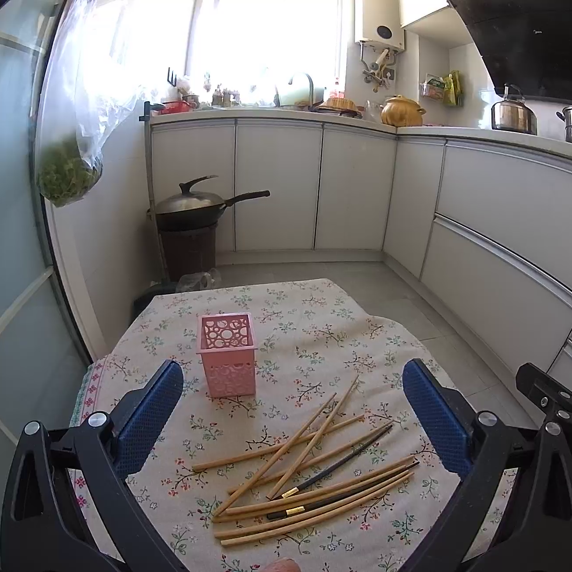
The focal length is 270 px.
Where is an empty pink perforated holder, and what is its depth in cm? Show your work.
Pixel: (229, 354)
Edge pixels: (200, 357), (254, 353)
Size in pixels = sqrt((254 - 200)**2 + (357 - 353)**2) = 54 px
Physical size ~ 6.9 cm
Distance from the camera = focal length * physical size / size in pixels = 270 * 6.9 / 54 = 34.5 cm
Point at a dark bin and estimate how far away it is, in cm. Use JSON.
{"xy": [198, 234], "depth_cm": 99.5}
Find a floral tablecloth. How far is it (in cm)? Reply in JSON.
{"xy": [321, 335], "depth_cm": 50.3}
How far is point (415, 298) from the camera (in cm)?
121.2
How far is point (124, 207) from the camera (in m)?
0.820
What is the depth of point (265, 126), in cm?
107.9
